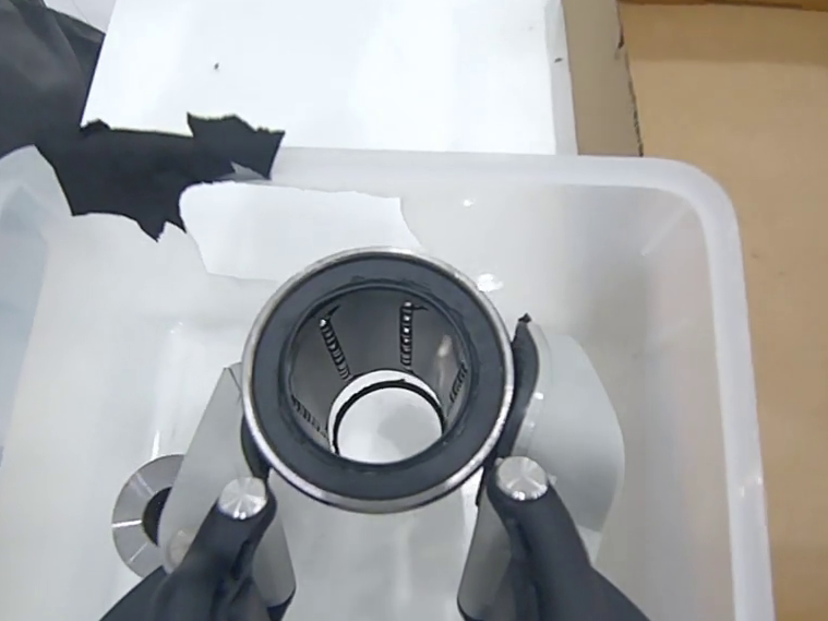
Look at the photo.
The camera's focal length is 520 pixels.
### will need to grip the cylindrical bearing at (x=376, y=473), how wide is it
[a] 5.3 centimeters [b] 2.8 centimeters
a

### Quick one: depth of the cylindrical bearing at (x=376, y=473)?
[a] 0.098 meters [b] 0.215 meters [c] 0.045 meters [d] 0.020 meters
a

